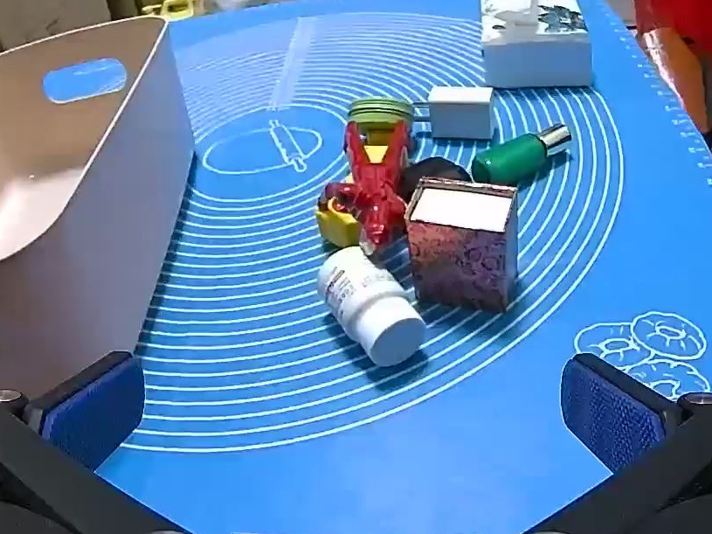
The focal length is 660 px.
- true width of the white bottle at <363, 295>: 3.6 centimetres.
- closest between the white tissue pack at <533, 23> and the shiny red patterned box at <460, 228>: The shiny red patterned box.
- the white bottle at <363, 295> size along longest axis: 6.9 centimetres.
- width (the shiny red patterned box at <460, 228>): 5.8 centimetres.
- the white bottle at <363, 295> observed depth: 33.2 centimetres.
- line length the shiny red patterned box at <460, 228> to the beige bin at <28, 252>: 21.0 centimetres.
